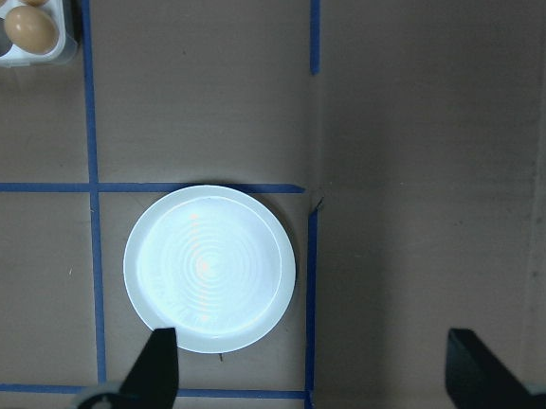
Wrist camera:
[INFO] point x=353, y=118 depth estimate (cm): 46.1
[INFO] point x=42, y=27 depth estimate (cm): 41.4
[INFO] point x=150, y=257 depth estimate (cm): 47.9
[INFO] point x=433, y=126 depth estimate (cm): 46.0
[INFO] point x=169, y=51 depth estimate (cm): 45.5
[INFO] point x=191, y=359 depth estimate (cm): 50.1
